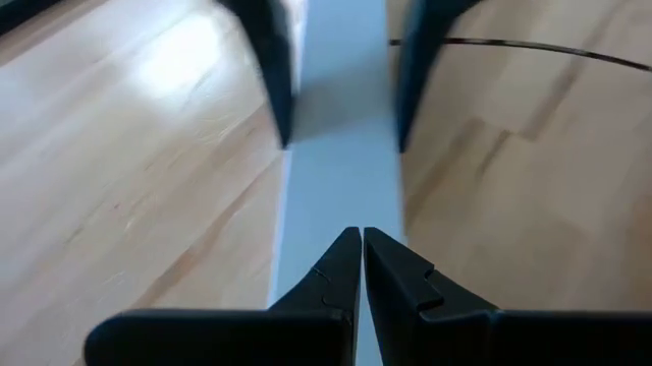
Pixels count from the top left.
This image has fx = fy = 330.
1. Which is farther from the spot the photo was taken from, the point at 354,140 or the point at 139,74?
the point at 139,74
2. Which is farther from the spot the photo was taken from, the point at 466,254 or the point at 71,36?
the point at 71,36
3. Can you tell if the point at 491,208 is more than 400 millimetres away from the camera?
no
